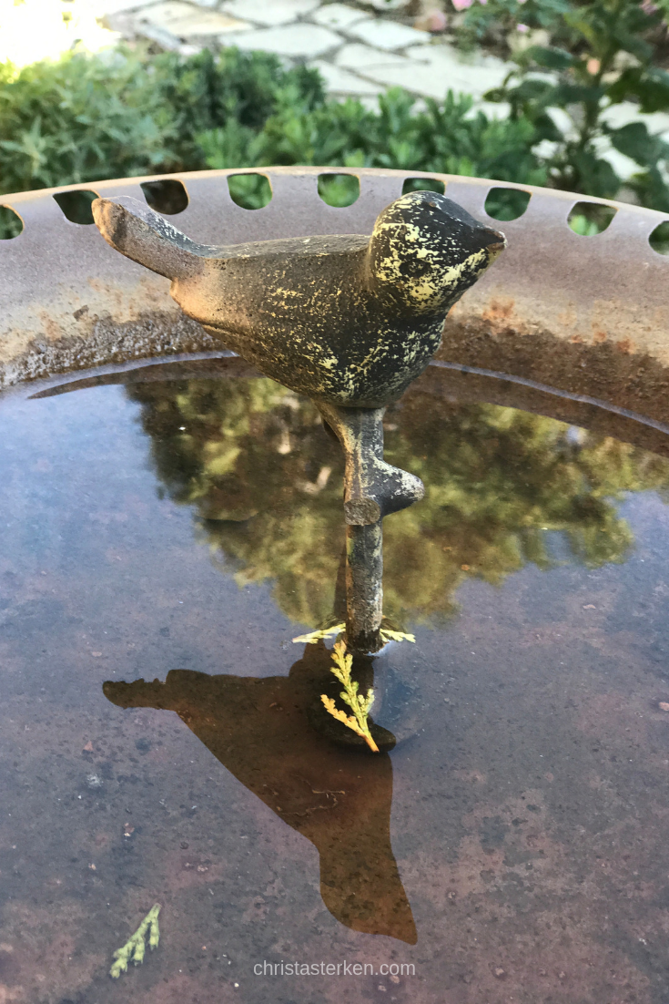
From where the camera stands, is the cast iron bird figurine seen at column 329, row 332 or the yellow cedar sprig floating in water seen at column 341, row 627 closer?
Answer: The cast iron bird figurine.
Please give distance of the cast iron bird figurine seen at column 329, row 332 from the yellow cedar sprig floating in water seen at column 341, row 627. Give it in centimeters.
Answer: 10.0 centimeters.
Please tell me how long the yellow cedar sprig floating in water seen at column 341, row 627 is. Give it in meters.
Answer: 0.035 meters.
